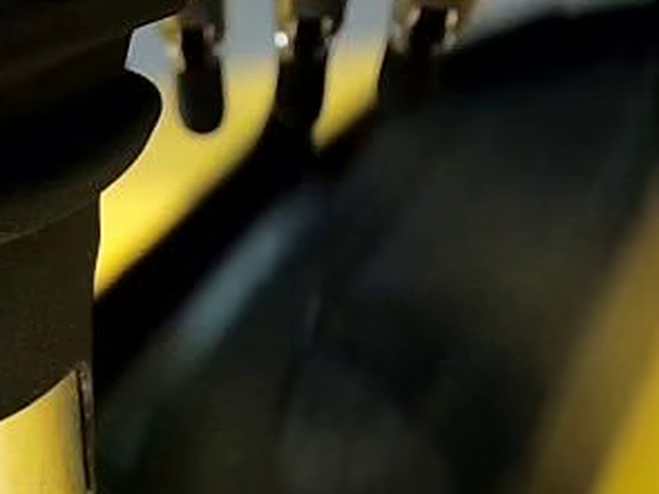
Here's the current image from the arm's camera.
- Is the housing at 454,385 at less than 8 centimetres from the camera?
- No
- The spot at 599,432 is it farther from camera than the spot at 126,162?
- Yes
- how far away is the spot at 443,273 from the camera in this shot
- 20.9 centimetres
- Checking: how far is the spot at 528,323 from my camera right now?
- 19.1 centimetres
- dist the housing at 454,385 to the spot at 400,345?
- 1.8 centimetres
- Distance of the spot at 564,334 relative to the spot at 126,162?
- 14.8 centimetres
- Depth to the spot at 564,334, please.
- 18.7 centimetres
